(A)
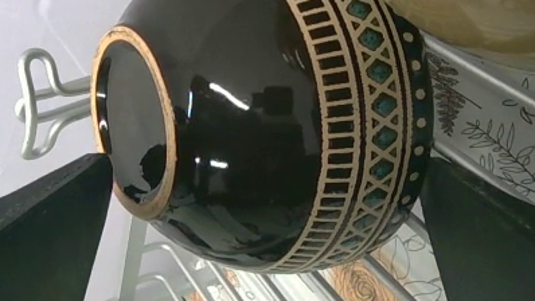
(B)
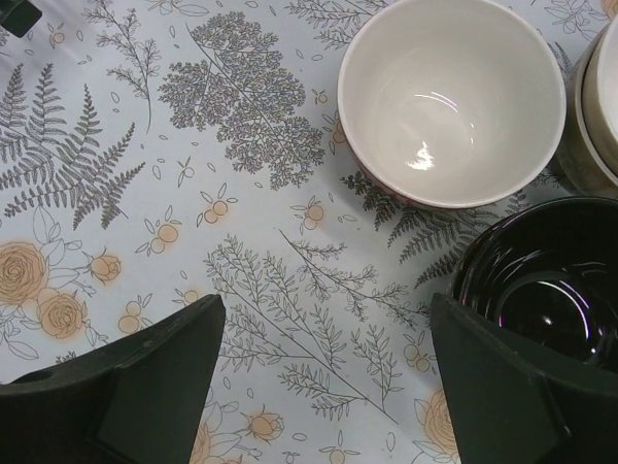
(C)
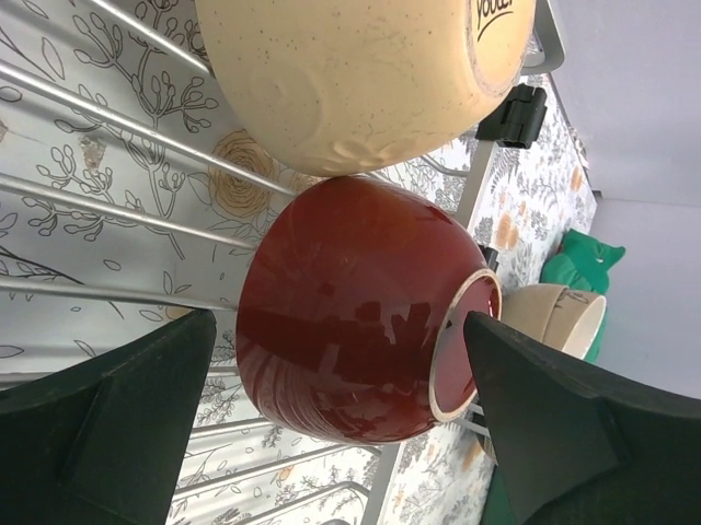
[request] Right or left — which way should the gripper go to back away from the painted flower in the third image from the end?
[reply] Left
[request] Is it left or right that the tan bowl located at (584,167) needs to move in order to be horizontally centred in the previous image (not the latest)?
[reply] Left
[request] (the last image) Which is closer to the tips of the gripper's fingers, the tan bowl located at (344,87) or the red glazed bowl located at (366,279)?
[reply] The red glazed bowl
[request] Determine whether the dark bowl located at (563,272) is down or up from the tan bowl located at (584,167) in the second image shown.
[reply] Down
